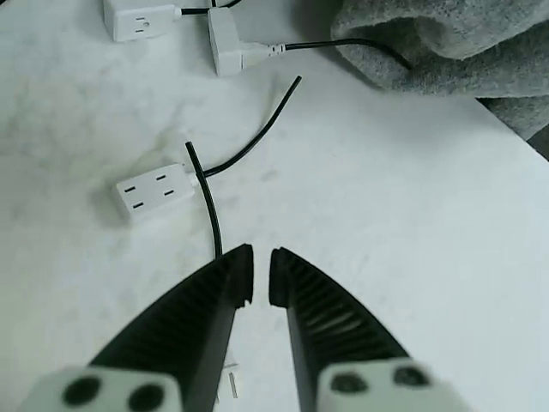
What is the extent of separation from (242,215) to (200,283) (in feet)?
0.604

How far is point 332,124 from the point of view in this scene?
35.0 cm

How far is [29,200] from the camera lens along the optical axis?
251 millimetres

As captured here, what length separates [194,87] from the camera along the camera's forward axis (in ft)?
1.033

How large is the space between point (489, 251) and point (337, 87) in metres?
0.210

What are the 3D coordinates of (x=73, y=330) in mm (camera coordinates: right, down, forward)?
(-120, 79, 239)

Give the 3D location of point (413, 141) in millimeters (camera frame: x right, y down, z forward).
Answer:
(139, -58, 377)

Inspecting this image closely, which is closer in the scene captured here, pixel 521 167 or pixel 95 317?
pixel 95 317

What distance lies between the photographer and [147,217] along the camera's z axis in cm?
27.2

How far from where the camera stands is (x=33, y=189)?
0.834 ft

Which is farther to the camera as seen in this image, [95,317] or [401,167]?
[401,167]

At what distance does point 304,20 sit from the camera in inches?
14.89

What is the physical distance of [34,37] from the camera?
28.4 centimetres

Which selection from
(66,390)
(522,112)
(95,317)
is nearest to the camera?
(66,390)

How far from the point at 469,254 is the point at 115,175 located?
0.311 metres

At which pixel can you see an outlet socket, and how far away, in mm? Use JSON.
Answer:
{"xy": [157, 188], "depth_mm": 267}

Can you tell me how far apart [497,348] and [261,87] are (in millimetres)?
306

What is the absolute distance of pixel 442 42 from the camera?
27.3 centimetres
